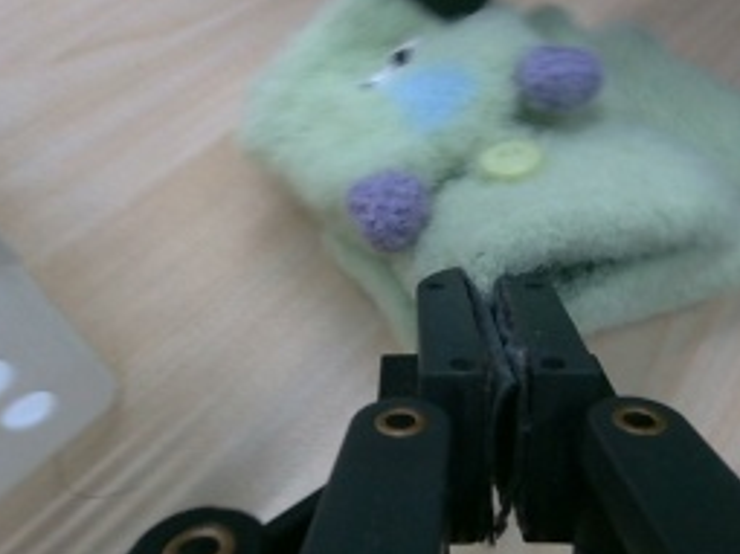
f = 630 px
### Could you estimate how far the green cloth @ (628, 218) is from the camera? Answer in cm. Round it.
12

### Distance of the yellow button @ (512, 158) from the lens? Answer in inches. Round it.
5

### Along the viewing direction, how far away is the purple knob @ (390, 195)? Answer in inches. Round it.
5

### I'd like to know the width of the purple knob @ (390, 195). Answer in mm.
15

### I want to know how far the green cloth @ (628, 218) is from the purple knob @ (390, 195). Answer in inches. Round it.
2

